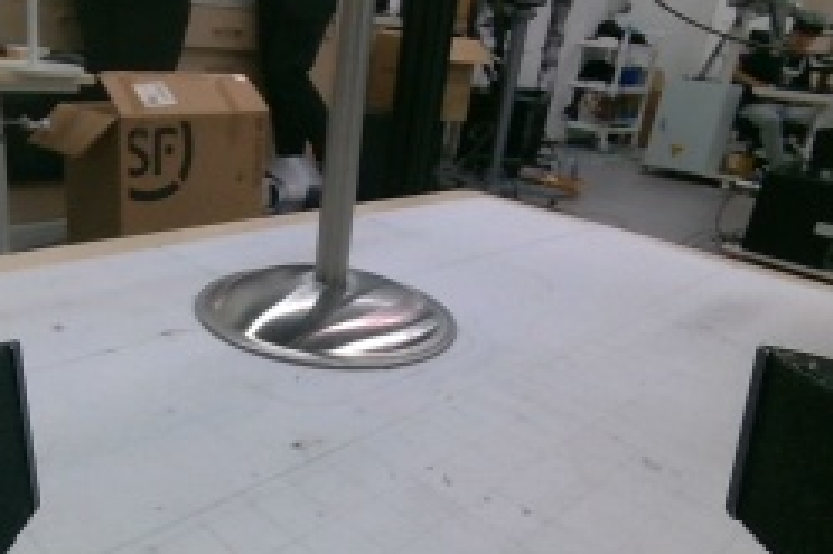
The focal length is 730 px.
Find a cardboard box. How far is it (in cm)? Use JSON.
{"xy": [162, 149], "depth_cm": 193.9}
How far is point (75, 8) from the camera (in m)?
2.186
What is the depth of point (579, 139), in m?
5.593
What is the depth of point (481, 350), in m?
0.397
